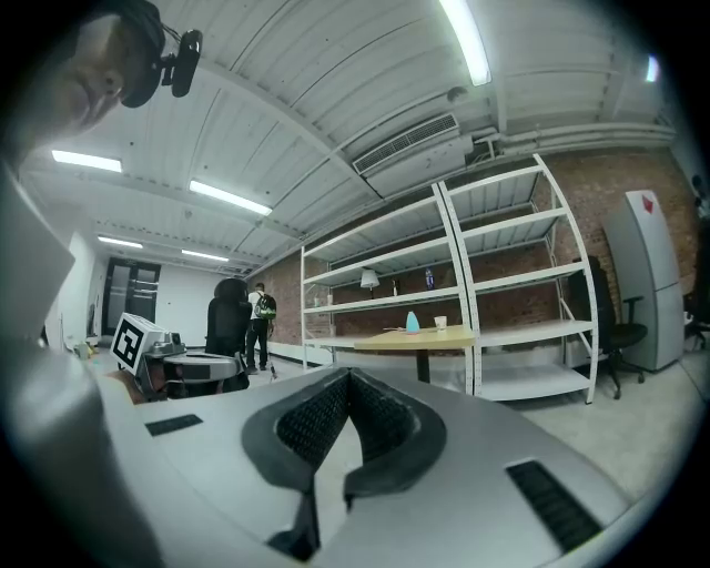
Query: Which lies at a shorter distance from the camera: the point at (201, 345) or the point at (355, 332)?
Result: the point at (355, 332)
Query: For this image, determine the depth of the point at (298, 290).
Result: 3.52 meters
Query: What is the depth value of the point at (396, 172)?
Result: 1.80 meters
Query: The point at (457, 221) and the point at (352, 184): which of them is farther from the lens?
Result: the point at (352, 184)
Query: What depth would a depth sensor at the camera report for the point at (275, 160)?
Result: 1.77 meters
